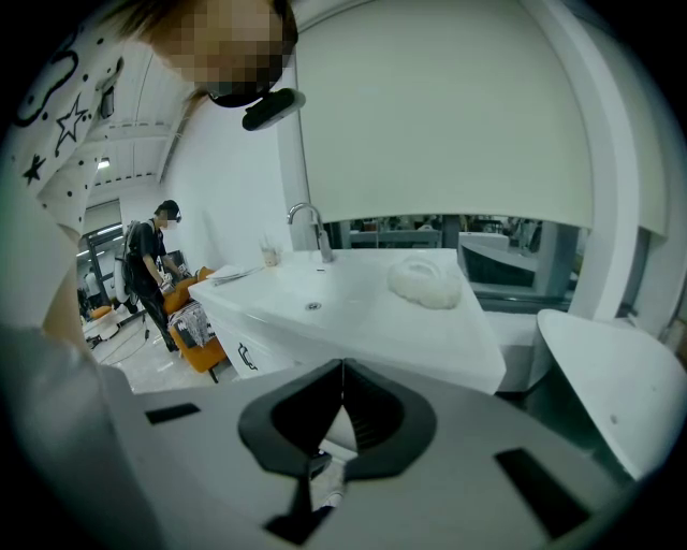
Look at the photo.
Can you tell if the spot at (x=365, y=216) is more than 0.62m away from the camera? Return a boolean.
True
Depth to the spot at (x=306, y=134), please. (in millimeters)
Around 752mm
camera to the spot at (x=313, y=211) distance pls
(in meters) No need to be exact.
Around 0.62m
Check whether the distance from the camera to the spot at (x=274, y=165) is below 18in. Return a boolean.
False
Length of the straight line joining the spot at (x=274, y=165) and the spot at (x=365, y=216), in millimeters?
Around 559mm
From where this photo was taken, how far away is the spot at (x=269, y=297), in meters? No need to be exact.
Around 0.57m
